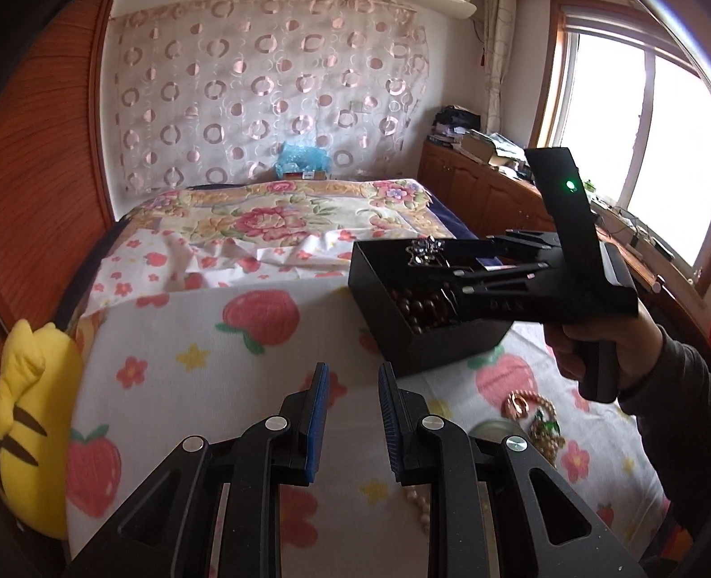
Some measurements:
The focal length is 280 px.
What distance is point (145,181) from the camera at?

146.9 centimetres

In this picture, how far from the camera is the box at (378,289)?

23.1 centimetres

Looking at this photo, what's the depth of the comb at (425,252)?

24.1 centimetres

Would you say point (344,105) is behind point (486,337), depth-wise, from the camera's view?

Yep

How far off is point (384,347) from whoever took this picture?

23.2 centimetres

What depth does the camera see the pearls at (542,416) at?

19.2 centimetres

